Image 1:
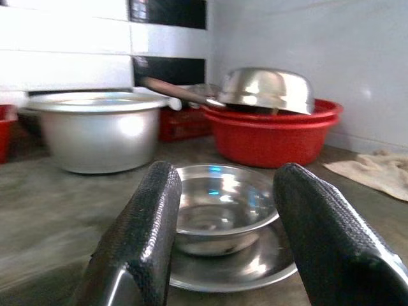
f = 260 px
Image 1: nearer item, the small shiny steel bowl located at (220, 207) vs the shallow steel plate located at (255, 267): shallow steel plate
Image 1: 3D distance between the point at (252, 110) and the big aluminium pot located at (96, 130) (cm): 25.8
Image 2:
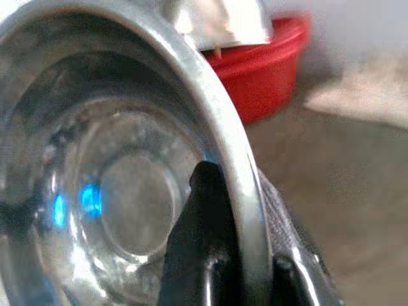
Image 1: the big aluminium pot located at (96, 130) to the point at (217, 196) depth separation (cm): 8.6
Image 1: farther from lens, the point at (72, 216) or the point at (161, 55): point at (161, 55)
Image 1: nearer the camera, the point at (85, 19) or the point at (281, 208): point at (281, 208)
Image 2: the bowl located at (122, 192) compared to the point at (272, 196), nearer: point at (272, 196)
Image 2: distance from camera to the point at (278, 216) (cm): 6.1
